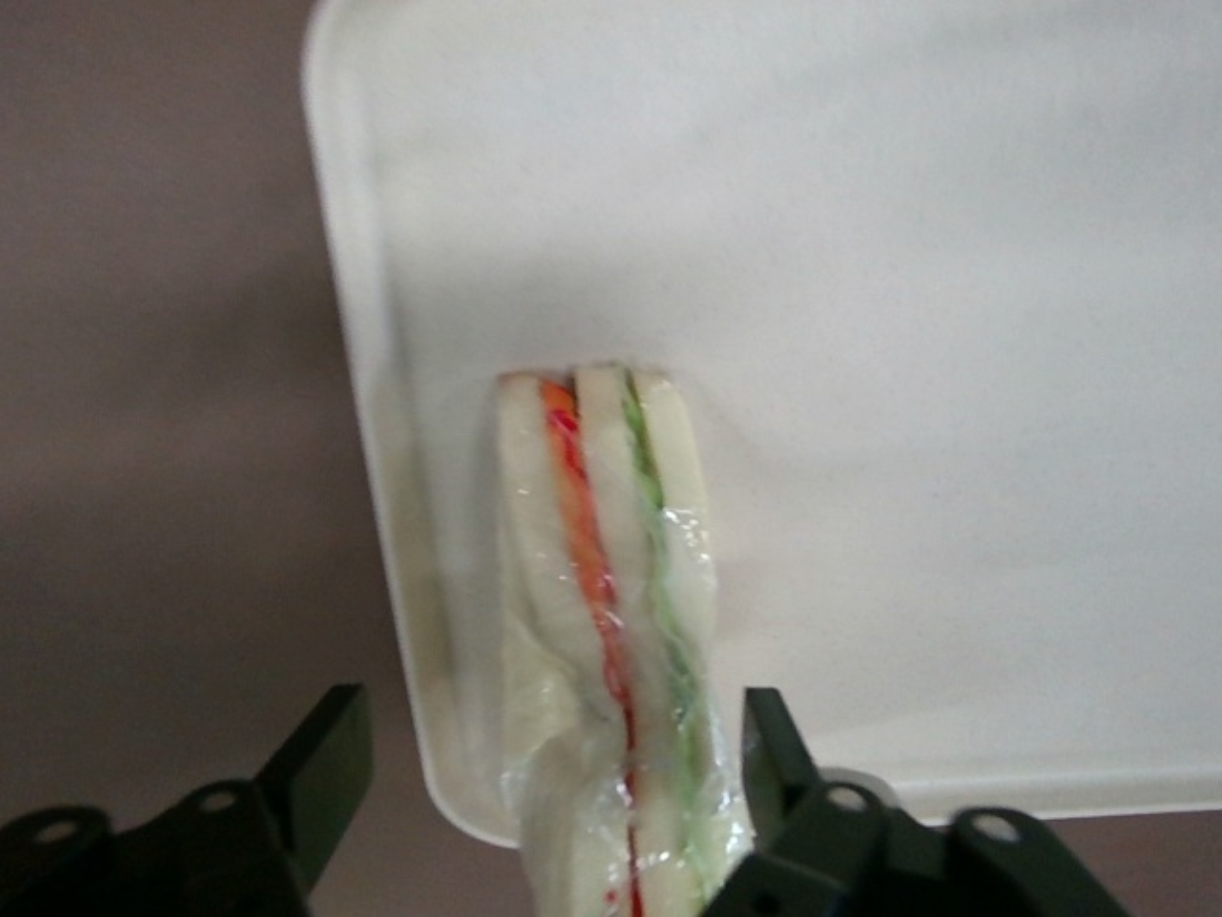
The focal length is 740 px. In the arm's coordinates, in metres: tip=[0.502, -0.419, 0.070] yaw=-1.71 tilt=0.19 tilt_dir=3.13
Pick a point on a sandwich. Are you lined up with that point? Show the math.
Sandwich: at (611, 575)
Spot straight below the gripper: (563, 666)
Error right in the picture ≈ 0.012 m
Error up in the picture ≈ 0.019 m
Picture right, in the arm's axes = (cos(yaw), sin(yaw)) = (cos(-1.71), sin(-1.71)) = (-0.139, -0.990)
Picture up, in the arm's axes = (-sin(yaw), cos(yaw)) = (0.990, -0.139)
Move = error right × picture right + error up × picture up = 0.012 × (-0.139, -0.990) + 0.019 × (0.990, -0.139) = (0.017, -0.015) m
Target = tip + move = (0.502, -0.419) + (0.017, -0.015) = (0.519, -0.434) m
Distance to move = √(0.017² + (-0.015)²) = 0.023 m
Lined up (within 0.02 m)? 0.023 ≥ 0.02, so no
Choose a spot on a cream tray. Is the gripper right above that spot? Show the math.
Cream tray: at (917, 383)
Spot straight below the gripper: (563, 666)
Error right in the picture ≈ 0.100 m
Error up in the picture ≈ 0.055 m
Picture right, in the arm's axes = (cos(yaw), sin(yaw)) = (cos(-1.71), sin(-1.71)) = (-0.139, -0.990)
Picture up, in the arm's axes = (-sin(yaw), cos(yaw)) = (0.990, -0.139)
Move = error right × picture right + error up × picture up = 0.100 × (-0.139, -0.990) + 0.055 × (0.990, -0.139) = (0.041, -0.107) m
Target = tip + move = (0.502, -0.419) + (0.041, -0.107) = (0.543, -0.526) m
Distance to move = √(0.041² + (-0.107)²) = 0.115 m
Lined up (within 0.02 m)? 0.115 ≥ 0.02, so no
